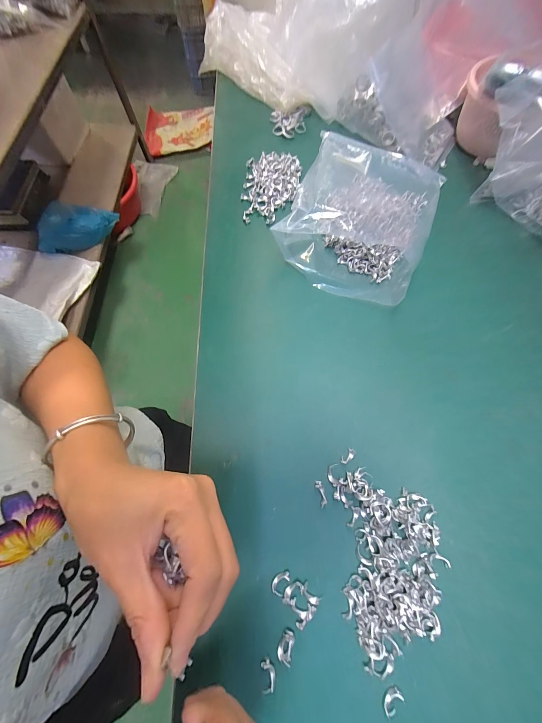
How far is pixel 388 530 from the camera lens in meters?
0.262

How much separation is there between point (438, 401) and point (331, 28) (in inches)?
24.76

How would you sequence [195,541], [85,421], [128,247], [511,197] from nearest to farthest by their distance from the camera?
[195,541] → [85,421] → [511,197] → [128,247]

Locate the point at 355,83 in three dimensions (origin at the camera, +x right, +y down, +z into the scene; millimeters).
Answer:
(149, -493, 488)

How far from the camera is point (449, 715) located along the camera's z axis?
21.8 centimetres

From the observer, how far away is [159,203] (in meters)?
1.423

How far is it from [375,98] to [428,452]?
0.589 meters

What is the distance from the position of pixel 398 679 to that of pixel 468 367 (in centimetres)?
31.3

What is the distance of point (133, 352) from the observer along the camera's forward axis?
1.149 metres

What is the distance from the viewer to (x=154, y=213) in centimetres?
143.9

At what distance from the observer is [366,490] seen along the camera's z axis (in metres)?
0.273

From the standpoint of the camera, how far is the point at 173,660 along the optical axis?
12.1cm

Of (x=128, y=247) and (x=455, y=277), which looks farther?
(x=128, y=247)

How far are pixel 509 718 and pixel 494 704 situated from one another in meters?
0.012

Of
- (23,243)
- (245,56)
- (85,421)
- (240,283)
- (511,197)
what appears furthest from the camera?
(23,243)

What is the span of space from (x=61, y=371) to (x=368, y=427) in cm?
31.1

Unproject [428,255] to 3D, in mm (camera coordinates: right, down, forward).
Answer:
(227, -154, 398)

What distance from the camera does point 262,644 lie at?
0.232m

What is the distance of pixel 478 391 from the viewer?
0.332 metres

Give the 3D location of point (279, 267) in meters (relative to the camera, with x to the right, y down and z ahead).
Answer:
(0.012, -0.132, 0.389)

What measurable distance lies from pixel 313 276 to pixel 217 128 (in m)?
0.350

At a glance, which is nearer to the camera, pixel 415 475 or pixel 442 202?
pixel 415 475

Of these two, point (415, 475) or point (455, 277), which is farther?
point (455, 277)
